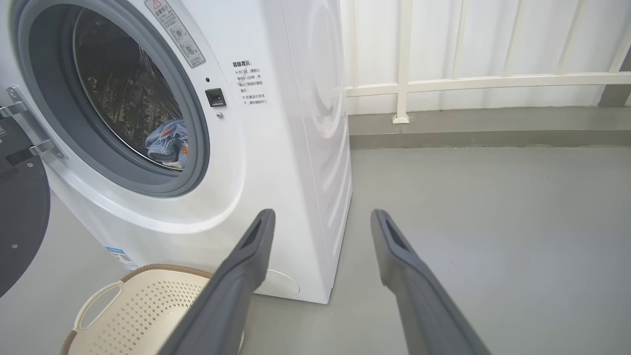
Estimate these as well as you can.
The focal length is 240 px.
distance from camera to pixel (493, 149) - 83.3 centimeters.
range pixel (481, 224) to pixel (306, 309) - 46.9 centimeters.
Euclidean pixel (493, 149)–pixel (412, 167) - 30.3 centimeters.
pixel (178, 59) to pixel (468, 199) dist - 73.4 centimeters.
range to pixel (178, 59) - 27.1 centimeters.
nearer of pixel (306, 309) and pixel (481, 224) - Pixel (306, 309).
